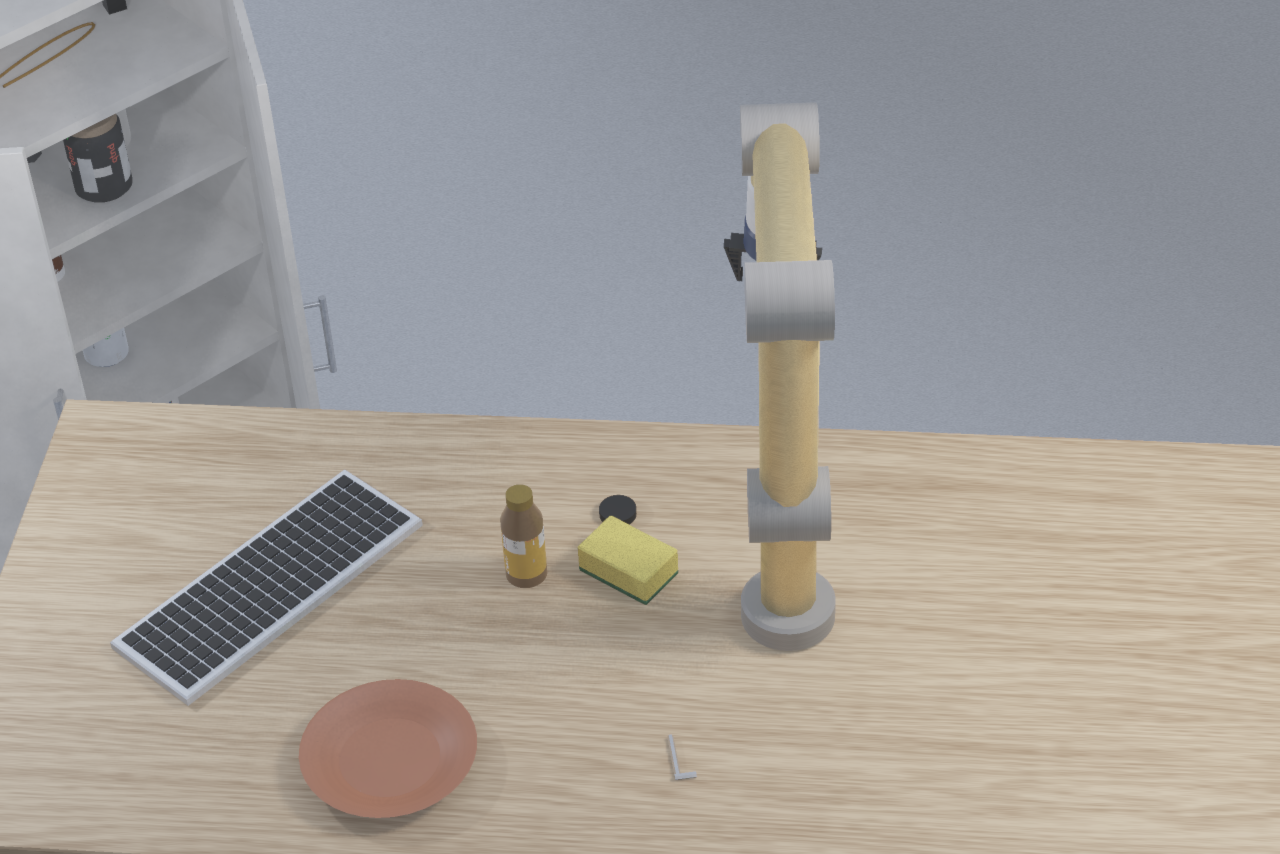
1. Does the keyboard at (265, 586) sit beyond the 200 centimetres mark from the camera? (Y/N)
Y
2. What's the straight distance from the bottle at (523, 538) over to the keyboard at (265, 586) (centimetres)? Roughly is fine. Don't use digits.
thirty centimetres
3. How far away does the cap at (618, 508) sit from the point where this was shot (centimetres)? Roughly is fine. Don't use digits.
two hundred ninety-eight centimetres
